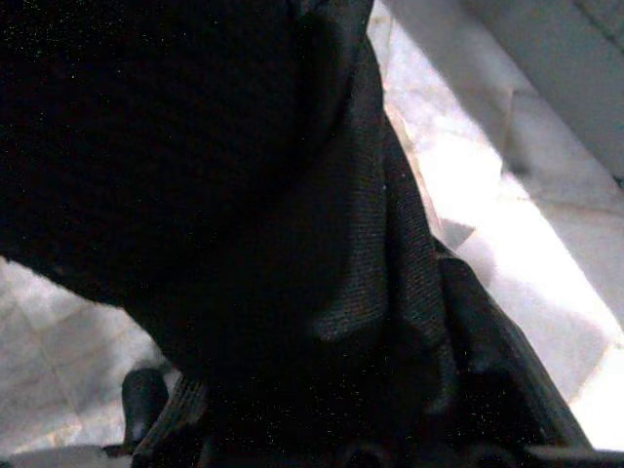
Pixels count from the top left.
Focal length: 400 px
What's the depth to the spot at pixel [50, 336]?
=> Approx. 637 mm.
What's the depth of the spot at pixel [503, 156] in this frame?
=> Approx. 684 mm.
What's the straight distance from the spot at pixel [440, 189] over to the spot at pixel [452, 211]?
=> Approx. 43 mm.
